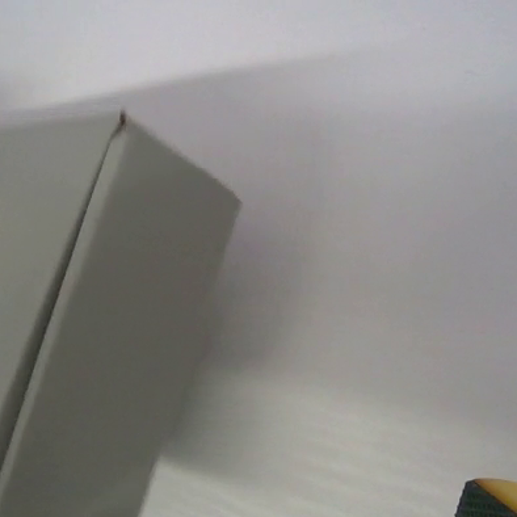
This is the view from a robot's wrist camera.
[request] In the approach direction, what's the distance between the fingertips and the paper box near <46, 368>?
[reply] 2.7 cm
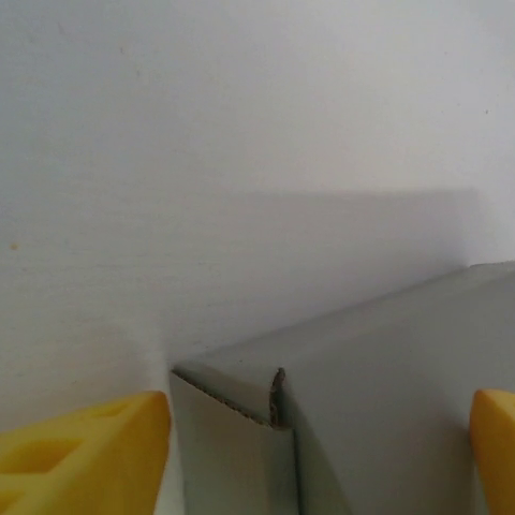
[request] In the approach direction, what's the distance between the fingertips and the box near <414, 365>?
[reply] 0.8 cm
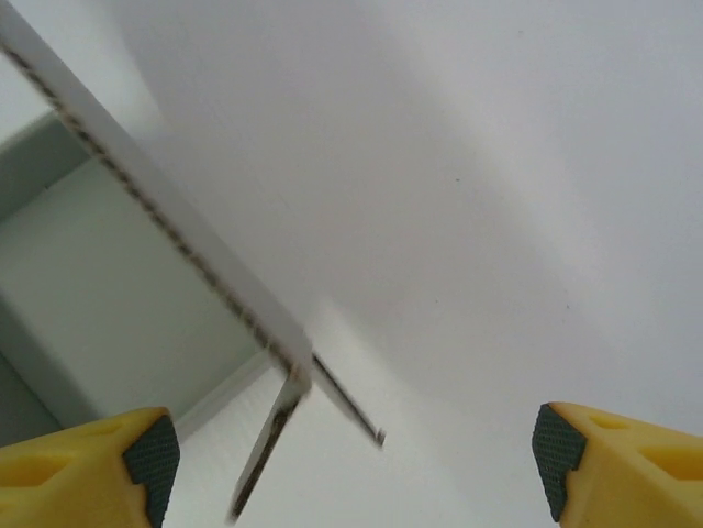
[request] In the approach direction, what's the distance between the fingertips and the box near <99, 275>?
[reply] 12.4 cm
